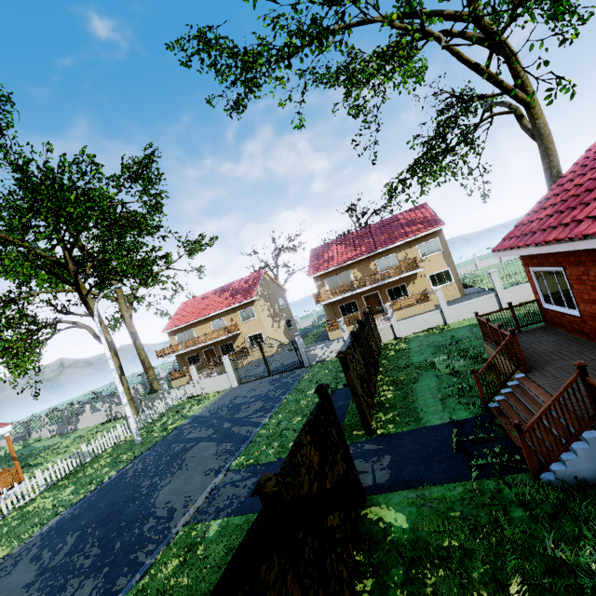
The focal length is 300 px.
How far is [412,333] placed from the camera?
63.5ft

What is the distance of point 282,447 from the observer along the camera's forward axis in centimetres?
1026

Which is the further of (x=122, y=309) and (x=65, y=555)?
(x=122, y=309)

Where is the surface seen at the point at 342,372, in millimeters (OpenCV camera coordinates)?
(2428, 4115, 16359)

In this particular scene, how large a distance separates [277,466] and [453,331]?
1208 centimetres

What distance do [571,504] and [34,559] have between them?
13.7 metres

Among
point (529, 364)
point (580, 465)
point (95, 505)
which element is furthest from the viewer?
point (95, 505)

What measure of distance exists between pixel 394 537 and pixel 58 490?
1630 cm

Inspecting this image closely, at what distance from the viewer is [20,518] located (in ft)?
40.5

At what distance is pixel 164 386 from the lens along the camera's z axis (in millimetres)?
25484

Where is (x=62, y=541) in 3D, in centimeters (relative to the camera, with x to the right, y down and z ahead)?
(-743, 769, 941)

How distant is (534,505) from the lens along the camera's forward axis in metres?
4.82

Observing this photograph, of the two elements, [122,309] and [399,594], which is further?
[122,309]

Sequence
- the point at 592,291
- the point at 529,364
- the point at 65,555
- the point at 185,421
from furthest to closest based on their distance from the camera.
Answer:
the point at 185,421
the point at 65,555
the point at 529,364
the point at 592,291

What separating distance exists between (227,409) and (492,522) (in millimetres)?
15149

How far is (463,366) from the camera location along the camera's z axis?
1101cm

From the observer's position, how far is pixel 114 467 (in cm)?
1440

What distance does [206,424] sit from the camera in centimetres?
1631

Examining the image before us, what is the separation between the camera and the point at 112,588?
22.0ft

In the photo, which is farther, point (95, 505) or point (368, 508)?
point (95, 505)

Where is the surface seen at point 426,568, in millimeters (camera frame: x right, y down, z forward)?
(1934, 4057, 4469)

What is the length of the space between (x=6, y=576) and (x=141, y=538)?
14.6 ft

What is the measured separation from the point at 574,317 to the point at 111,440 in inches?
893
